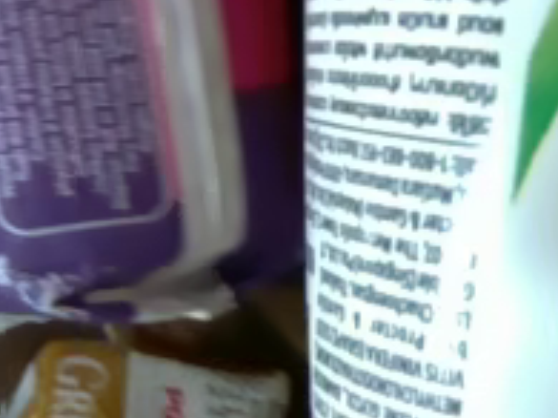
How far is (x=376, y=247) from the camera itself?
8.1 cm

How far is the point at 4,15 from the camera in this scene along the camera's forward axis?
0.128 meters

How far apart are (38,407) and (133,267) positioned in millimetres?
28

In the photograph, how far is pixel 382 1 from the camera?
3.07 inches

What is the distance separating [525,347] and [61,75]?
0.253ft

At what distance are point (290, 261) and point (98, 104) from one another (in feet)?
0.113

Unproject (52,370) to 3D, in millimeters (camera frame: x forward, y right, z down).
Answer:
(144, -31, 24)

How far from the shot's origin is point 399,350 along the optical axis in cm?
8.0

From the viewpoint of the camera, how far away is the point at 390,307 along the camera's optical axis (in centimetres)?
8.0

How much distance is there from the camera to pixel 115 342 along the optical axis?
150 millimetres

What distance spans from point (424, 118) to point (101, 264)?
6.4 cm

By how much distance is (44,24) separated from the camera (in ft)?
0.422

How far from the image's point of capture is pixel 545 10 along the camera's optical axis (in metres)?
0.068

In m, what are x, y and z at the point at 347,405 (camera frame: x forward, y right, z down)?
(0.086, 0.006, 0.018)

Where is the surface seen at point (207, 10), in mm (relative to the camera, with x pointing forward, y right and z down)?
(137, -9, -27)

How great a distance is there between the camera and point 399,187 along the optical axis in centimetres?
7.9
